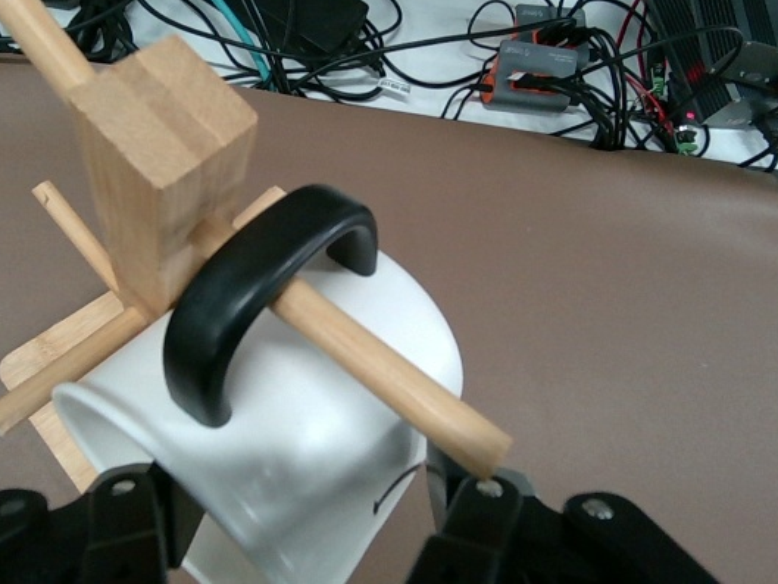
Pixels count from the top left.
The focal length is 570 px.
<question>How far are the pincers' tips from the white cup seen at 309,465? Report lengths in metres. No need to be exact.</question>
<answer>0.04 m</answer>
